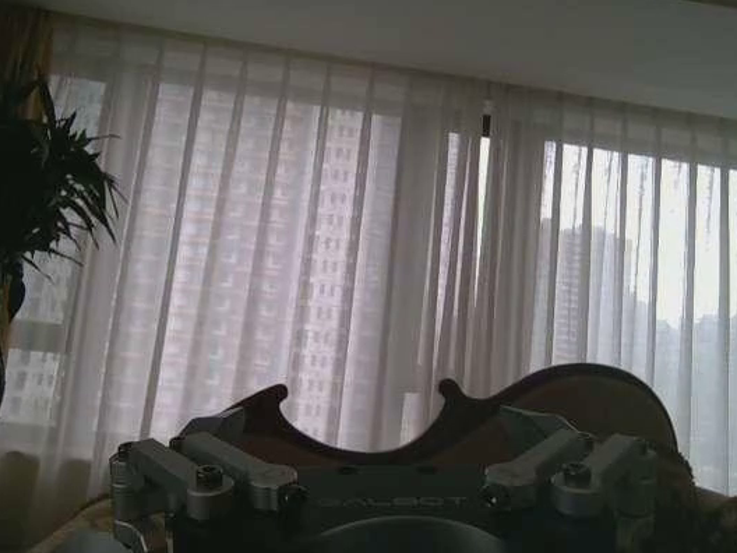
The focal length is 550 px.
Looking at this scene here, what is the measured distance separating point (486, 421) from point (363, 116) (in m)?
1.421

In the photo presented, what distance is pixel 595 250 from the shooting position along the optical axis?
2.542 m

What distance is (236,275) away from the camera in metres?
2.271

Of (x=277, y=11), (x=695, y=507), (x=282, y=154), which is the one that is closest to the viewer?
(x=695, y=507)

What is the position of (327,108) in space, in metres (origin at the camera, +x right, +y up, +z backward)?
(-0.185, 0.743, -2.436)

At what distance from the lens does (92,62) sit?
2323mm

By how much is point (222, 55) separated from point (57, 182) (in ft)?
3.749

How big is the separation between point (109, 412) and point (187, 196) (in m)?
0.937

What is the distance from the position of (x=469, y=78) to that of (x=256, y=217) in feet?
3.844

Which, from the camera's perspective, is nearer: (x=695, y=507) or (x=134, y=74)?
(x=695, y=507)

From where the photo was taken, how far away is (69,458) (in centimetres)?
209.0

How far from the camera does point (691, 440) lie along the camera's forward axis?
8.004 ft

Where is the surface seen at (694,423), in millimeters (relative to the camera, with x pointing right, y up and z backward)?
(1438, -652, -2455)

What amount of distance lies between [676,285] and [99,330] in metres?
2.530

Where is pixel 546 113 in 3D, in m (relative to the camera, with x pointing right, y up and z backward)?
(0.826, 0.758, -2.608)

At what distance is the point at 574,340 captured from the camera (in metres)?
2.458

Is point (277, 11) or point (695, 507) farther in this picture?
point (277, 11)

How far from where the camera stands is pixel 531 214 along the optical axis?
99.36 inches

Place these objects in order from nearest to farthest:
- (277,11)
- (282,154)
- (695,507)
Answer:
1. (695,507)
2. (277,11)
3. (282,154)

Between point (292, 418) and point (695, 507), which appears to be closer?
point (695, 507)

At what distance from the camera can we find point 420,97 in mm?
2506

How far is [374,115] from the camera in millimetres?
2463

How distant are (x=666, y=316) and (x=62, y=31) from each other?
292.4 centimetres
